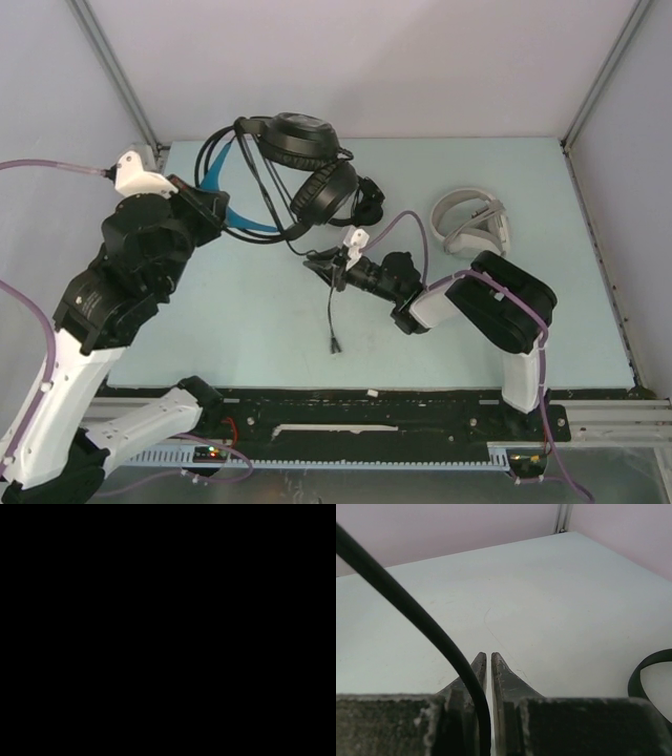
From the camera's point of view, is the spot at (524,600) or the spot at (651,563) farther away?

Farther: the spot at (651,563)

Quick one: depth of the spot at (617,598), in cm?

Close to 43.5 centimetres.

Is it the case that the spot at (343,521) is closer to the camera than the spot at (571,657)?

no

How far is the spot at (661,518) from where the picture was taken, in cm?

It's about 47.4 centimetres away.

Roughly how far is the spot at (476,647) from the spot at (343,521) in the actual scene, in cm?

It comes to 42.2 centimetres.

